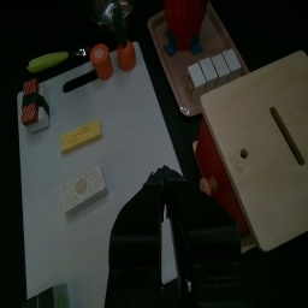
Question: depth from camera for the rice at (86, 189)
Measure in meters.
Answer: The depth is 0.292 m.

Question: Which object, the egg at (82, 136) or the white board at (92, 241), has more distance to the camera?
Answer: The egg is farther.

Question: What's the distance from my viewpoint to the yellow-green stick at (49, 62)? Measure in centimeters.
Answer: Around 39.6 cm.

